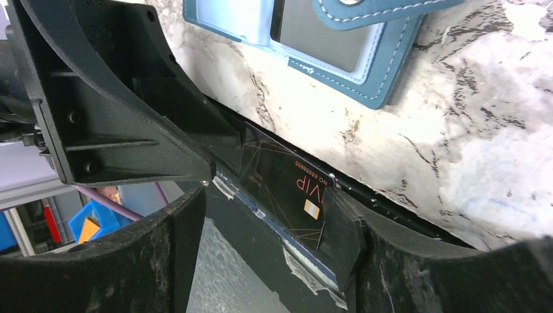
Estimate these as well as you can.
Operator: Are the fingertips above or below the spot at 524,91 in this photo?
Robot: In the photo, the fingertips are below the spot at 524,91.
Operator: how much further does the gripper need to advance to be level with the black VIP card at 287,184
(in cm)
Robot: 2.0 centimetres in the pointing direction.
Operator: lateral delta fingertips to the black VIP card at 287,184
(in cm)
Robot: Around 1.2 centimetres to the right.
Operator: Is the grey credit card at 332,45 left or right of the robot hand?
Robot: For the grey credit card at 332,45, it's right.
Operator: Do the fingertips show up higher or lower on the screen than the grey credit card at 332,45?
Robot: In the image, the fingertips appear lower than the grey credit card at 332,45.
